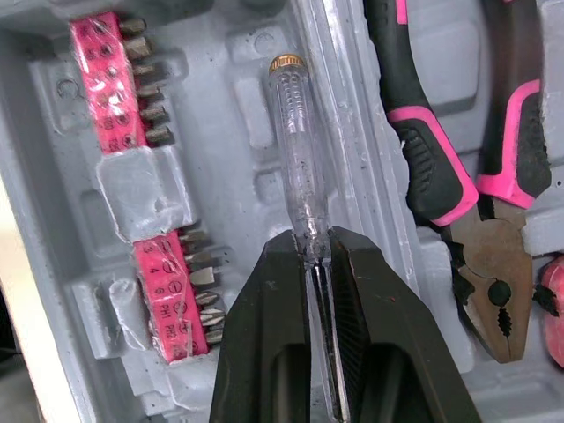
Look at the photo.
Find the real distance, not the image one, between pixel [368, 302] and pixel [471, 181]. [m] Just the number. 0.078
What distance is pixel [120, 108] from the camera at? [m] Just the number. 0.119
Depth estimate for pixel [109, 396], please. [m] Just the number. 0.133
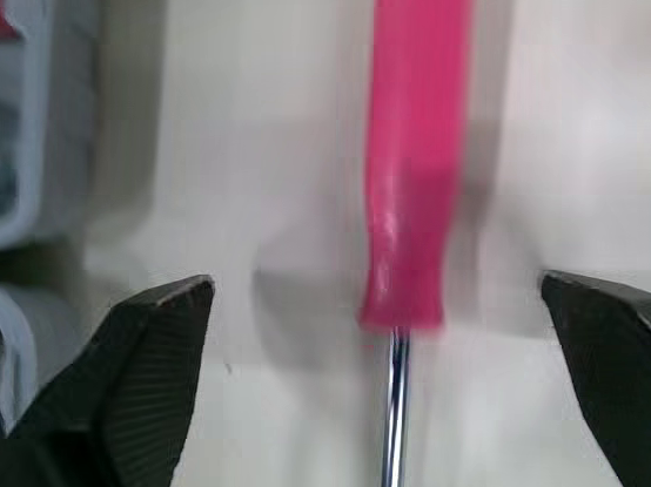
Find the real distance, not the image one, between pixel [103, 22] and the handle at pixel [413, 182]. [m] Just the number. 0.090
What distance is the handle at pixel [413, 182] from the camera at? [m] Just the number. 0.092
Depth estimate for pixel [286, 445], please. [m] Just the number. 0.108
